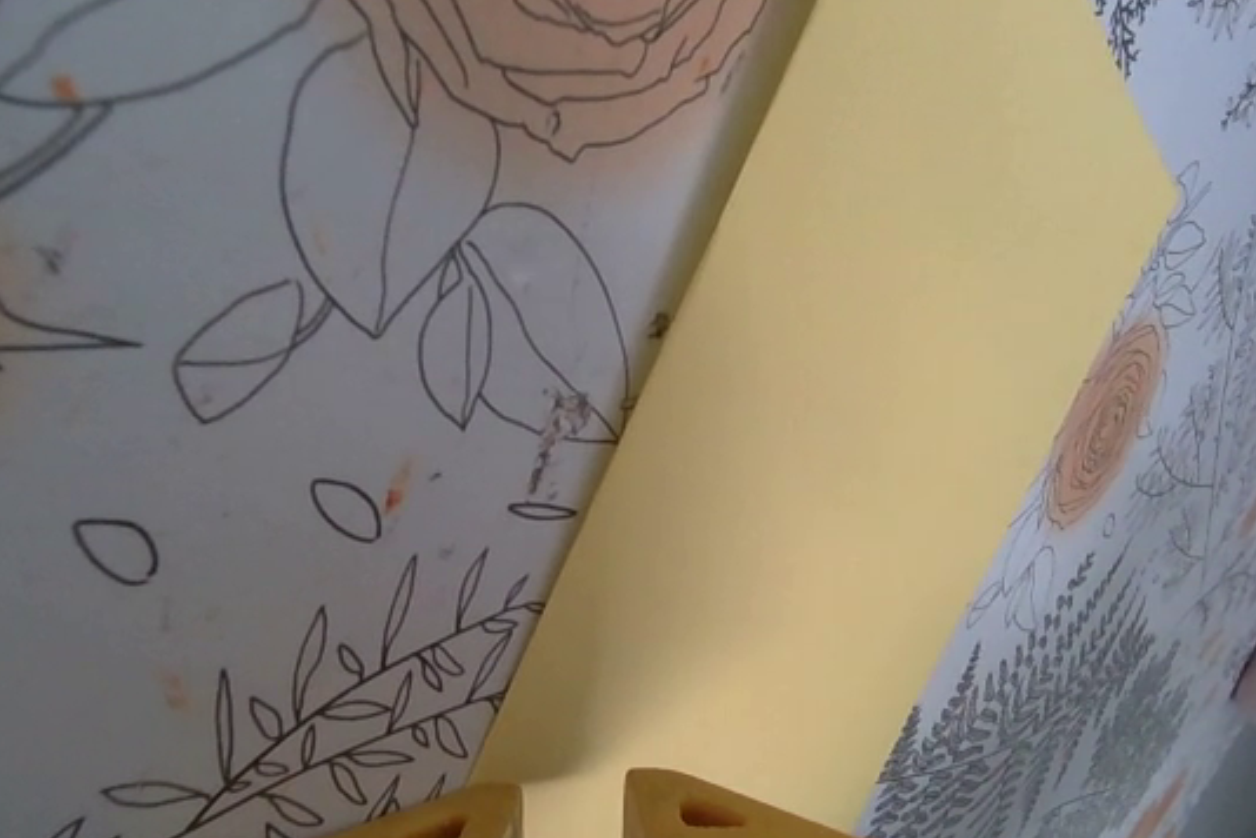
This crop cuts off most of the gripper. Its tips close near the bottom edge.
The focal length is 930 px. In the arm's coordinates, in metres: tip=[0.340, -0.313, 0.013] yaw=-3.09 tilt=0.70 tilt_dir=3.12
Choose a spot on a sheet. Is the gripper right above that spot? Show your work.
Sheet: pixel (866, 448)
Spot straight below the gripper: (545, 797)
Error right in the image ~ 0.048 m
Error up in the image ~ 0.025 m
Image right, in the arm's axes = (cos(yaw), sin(yaw)) = (cos(-3.09), sin(-3.09)) = (-0.999, -0.052)
Image up, in the arm's axes = (-sin(yaw), cos(yaw)) = (0.052, -0.999)
Move = error right * image right + error up * image up = 0.048 * (-0.999, -0.052) + 0.025 * (0.052, -0.999) = (-0.047, -0.027) m
Target = tip + move = (0.340, -0.313) + (-0.047, -0.027) = (0.293, -0.340) m
Length of the move = sqrt((-0.047)**2 + (-0.027)**2) = 0.054 m
Lined up (within 0.02 m)? 0.054 >= 0.02, so no
